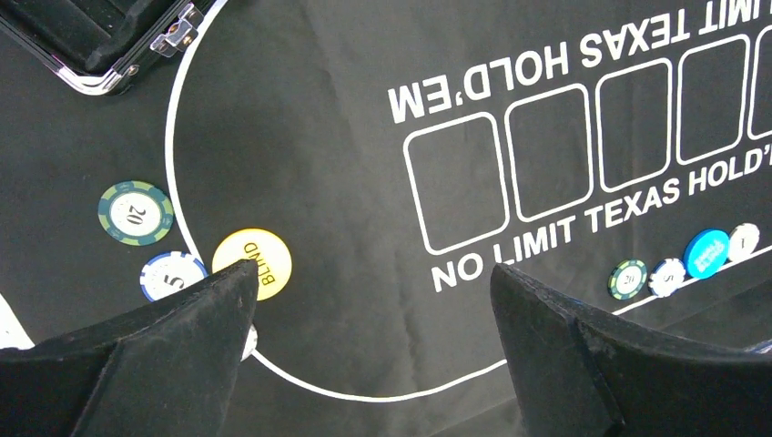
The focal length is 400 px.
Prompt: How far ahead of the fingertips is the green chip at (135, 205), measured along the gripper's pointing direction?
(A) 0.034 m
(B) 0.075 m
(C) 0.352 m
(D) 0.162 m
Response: (B) 0.075 m

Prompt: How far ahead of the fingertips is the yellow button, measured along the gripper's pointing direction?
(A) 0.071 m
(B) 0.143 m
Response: (A) 0.071 m

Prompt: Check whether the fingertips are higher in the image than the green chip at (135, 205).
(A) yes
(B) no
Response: (B) no

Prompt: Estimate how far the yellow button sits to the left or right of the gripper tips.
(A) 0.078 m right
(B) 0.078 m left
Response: (B) 0.078 m left

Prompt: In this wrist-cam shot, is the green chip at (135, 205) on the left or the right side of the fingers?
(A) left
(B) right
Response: (A) left

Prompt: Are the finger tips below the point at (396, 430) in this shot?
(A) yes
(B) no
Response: (B) no

